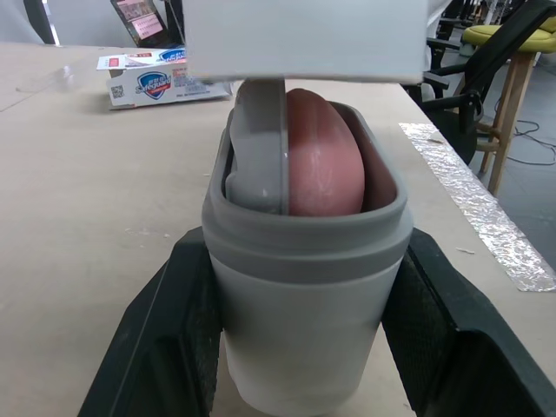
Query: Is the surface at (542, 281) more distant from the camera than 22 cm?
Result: no
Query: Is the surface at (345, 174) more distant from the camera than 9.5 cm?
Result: no
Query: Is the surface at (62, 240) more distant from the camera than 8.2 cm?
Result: yes
